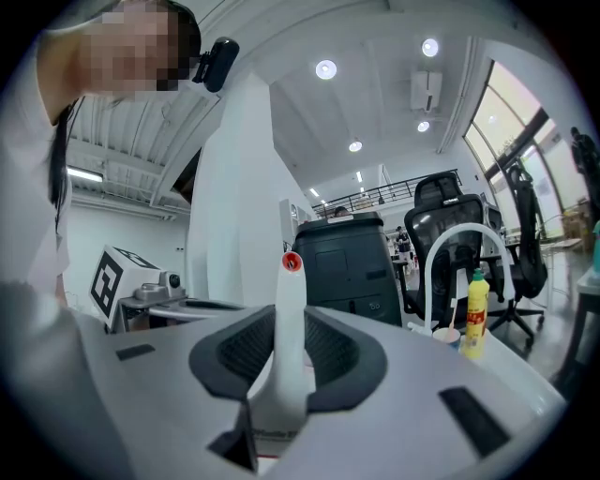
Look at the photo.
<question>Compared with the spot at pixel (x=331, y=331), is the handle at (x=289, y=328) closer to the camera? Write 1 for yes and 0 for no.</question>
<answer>0</answer>
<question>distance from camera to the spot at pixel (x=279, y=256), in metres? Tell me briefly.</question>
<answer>The spot at pixel (x=279, y=256) sits 0.577 m from the camera.</answer>
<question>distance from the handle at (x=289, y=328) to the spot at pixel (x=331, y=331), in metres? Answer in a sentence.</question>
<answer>A straight line from the handle at (x=289, y=328) to the spot at pixel (x=331, y=331) would be 0.040 m long.</answer>
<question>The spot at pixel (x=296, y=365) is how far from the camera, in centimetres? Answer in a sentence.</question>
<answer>Along the camera's viewing axis, the spot at pixel (x=296, y=365) is 8.7 cm out.</answer>
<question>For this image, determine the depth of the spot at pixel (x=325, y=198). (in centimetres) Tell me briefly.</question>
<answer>The spot at pixel (x=325, y=198) sits 692.1 cm from the camera.</answer>
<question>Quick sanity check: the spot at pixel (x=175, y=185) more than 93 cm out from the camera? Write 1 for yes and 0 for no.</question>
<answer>1</answer>
